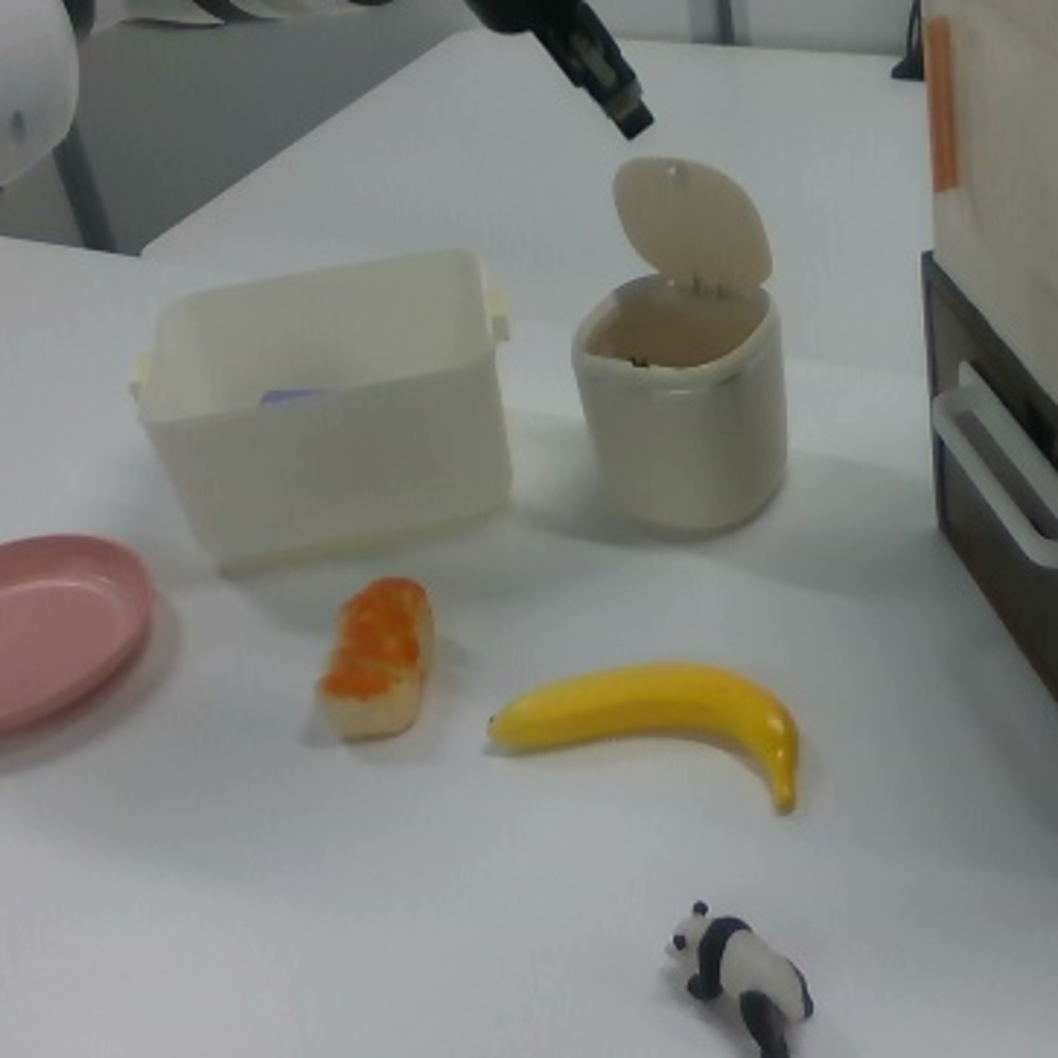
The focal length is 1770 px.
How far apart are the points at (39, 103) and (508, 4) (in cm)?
35.3
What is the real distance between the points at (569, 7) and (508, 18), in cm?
3.4
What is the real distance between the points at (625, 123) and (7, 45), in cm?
48.4
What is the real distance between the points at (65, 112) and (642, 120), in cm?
45.8
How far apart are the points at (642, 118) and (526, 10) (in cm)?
13.3
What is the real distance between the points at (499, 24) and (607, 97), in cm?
7.2
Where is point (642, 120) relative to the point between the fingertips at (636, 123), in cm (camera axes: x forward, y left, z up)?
-1.7, -0.4, -0.1
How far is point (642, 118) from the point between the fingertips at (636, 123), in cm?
1.9
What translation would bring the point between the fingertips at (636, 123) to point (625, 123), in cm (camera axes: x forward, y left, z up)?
-2.2, 0.7, -0.4
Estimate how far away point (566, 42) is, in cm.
97.9
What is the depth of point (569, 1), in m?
0.966
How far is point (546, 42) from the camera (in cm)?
100.0
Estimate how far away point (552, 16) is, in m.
0.966
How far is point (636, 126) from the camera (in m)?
1.073
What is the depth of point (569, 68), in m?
1.018
